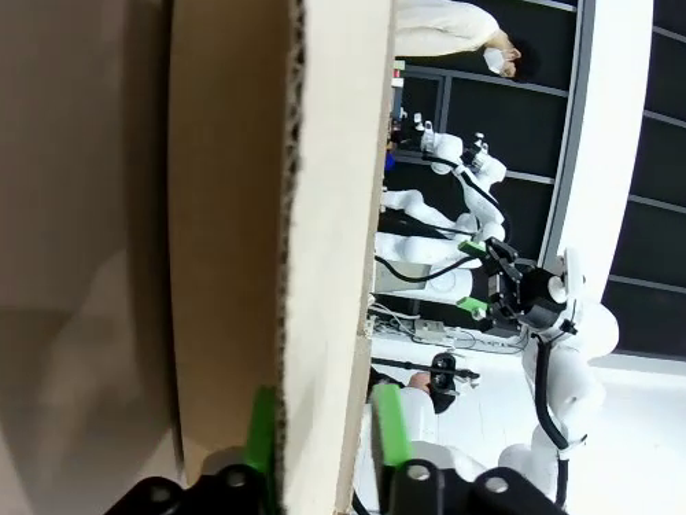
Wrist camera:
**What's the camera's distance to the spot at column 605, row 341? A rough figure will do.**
75 centimetres

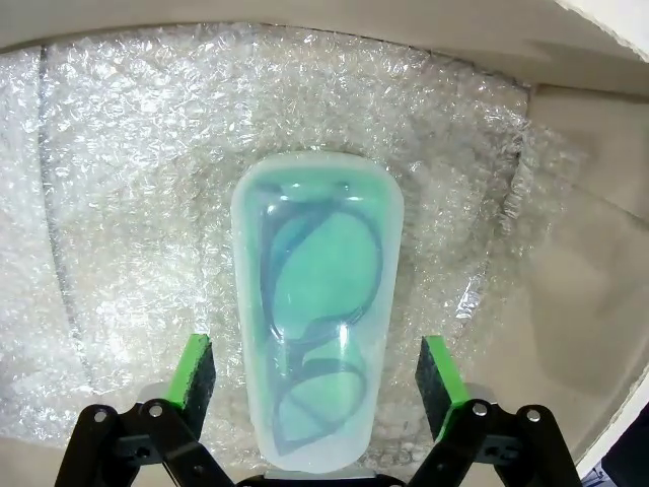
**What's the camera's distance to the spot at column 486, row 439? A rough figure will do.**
8 centimetres

